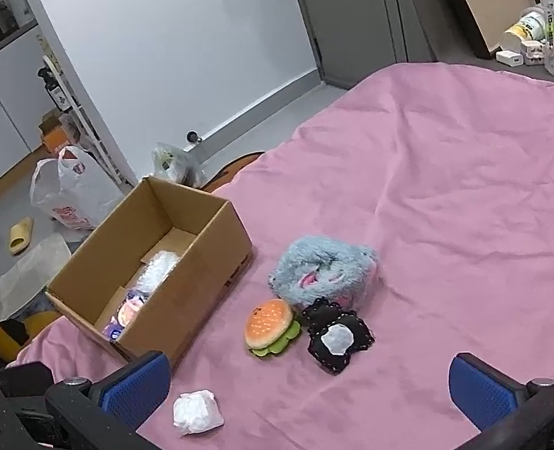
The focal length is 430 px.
Please determine how far apart the spot at <337, 55> and the spot at <90, 16> are. Answer in m. Roughly is fine.
1.0
Please determine how far apart the spot at <353, 153> and the spot at <430, 4> are. Answer in m. Roughly is fine.
0.4
Please determine how far apart the spot at <146, 43> and the spot at <58, 101> are. Answer in m. Roughly is fine.
0.5
Along the viewing direction, how far away is the spot at <353, 153> (m)? Roughly is fine.
0.6
What's the camera depth reading for the spot at <58, 101> (m)? Roughly is fine.
1.5
What is the depth separation between the spot at <430, 4> and the spot at <337, 55>, the farther of the two (m)? Roughly is fine.
0.9
How far away from the viewer does the spot at <95, 41> sit (m)? Roughly is fine.
1.2
The spot at <146, 43> is how far from the camera (m)? Roughly is fine.
1.3
